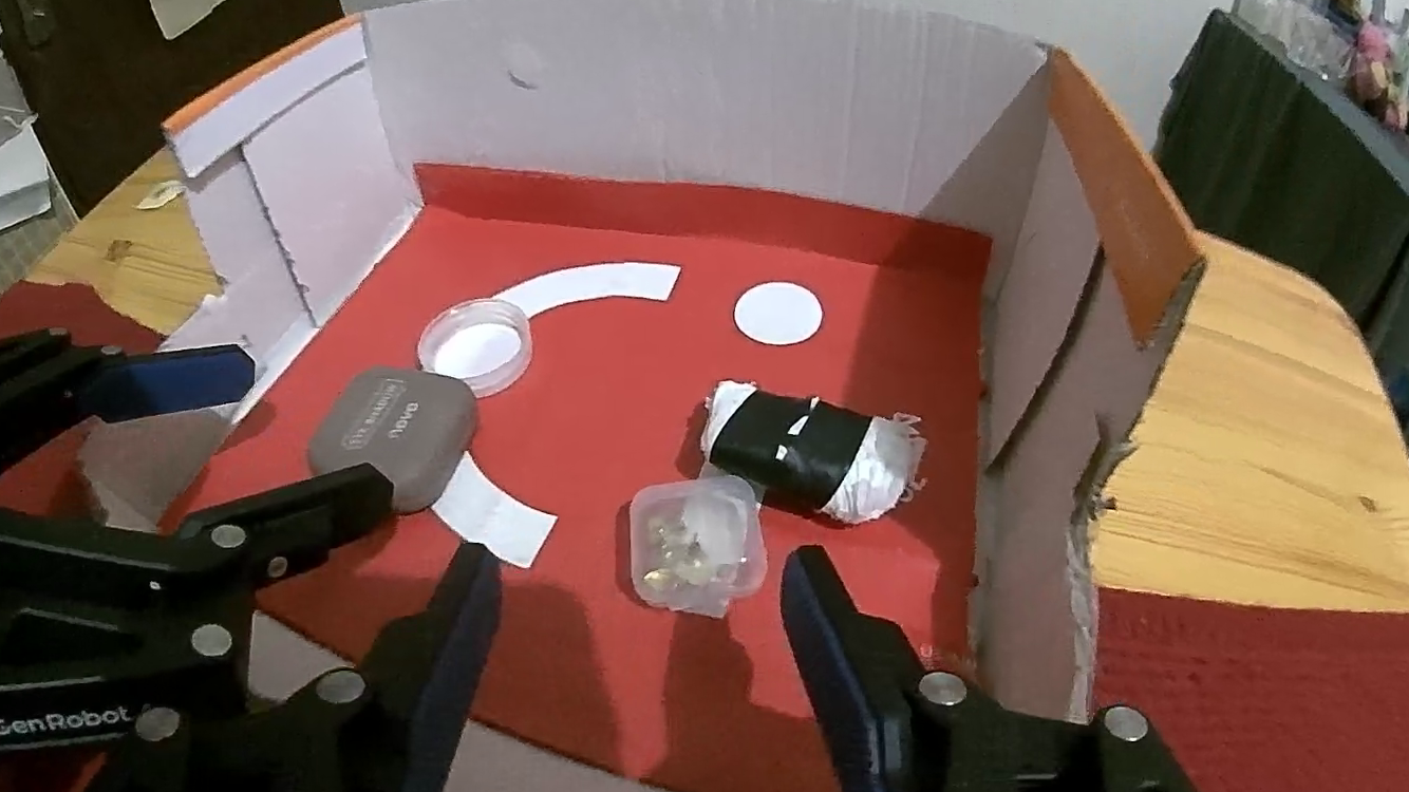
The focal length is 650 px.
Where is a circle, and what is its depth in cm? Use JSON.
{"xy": [780, 315], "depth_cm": 23.5}
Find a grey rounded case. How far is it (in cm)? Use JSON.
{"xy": [394, 439], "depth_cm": 18.6}
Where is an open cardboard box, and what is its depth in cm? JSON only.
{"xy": [695, 70], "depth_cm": 21.8}
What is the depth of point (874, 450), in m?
0.167
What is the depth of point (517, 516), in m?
0.188
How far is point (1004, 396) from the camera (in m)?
0.186
